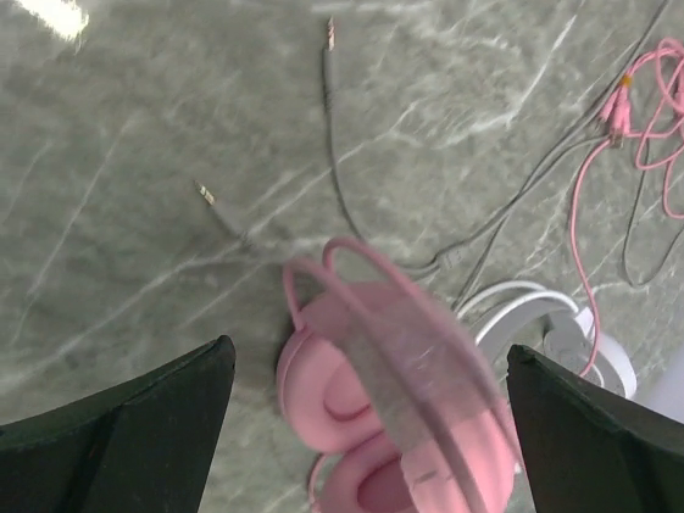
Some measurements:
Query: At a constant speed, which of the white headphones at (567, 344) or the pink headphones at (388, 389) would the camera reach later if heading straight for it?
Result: the white headphones
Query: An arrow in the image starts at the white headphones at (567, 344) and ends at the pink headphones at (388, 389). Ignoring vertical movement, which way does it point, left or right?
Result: left
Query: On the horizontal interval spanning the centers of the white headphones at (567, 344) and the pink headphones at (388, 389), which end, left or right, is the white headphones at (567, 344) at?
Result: right
